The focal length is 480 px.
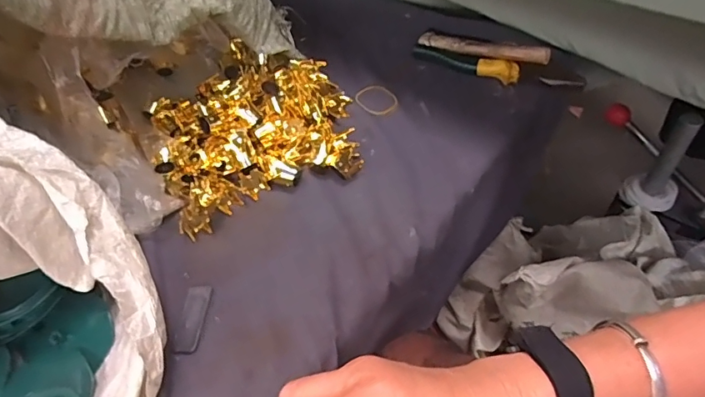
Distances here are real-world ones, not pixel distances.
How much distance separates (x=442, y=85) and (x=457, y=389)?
0.368m

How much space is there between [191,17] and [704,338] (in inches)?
19.29

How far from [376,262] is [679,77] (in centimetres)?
34.2

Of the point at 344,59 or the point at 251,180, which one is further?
the point at 344,59

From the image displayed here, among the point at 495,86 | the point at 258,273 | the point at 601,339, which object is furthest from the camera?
the point at 495,86

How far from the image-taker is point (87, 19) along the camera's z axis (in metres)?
0.417

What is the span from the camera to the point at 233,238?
0.450 meters

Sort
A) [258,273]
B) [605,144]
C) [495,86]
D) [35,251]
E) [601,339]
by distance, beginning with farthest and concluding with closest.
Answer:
[605,144] > [495,86] > [258,273] > [35,251] > [601,339]

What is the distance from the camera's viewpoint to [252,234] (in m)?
0.449

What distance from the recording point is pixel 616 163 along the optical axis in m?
1.097

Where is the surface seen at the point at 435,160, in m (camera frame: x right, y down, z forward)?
(0.081, -0.037, 0.470)

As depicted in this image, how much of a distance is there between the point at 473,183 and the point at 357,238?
0.407 ft

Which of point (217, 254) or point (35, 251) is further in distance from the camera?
point (217, 254)

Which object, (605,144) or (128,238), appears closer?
(128,238)

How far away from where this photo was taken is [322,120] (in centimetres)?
50.1

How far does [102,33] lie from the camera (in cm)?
43.3

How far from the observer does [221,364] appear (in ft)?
1.219

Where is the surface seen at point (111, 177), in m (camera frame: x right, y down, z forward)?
(-0.223, -0.020, 0.447)

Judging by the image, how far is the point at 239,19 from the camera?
50.0 centimetres

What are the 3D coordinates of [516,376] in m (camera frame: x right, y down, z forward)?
(0.090, 0.098, 0.266)

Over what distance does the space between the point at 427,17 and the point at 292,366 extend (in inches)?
17.78

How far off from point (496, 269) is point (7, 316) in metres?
0.517

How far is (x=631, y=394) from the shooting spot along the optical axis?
0.867ft
